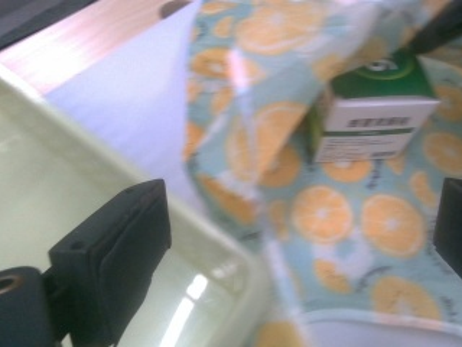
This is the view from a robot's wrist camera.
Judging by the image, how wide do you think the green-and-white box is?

8.9 cm

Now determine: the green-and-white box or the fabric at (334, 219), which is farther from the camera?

the fabric

